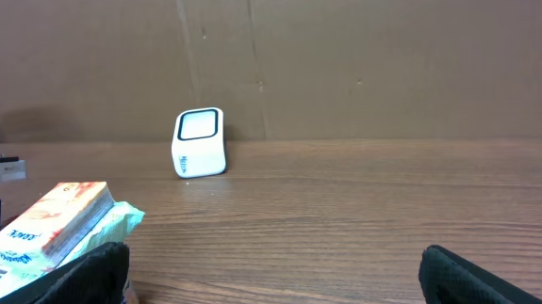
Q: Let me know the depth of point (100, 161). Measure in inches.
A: 25.9 inches.
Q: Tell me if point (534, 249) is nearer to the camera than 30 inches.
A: Yep.
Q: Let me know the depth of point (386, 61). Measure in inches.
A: 21.3 inches.
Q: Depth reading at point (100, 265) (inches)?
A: 3.3 inches.
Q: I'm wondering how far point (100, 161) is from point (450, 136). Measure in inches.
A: 28.1 inches.
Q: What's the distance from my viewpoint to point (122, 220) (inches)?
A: 10.5 inches.
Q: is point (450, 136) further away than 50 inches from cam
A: Nope.
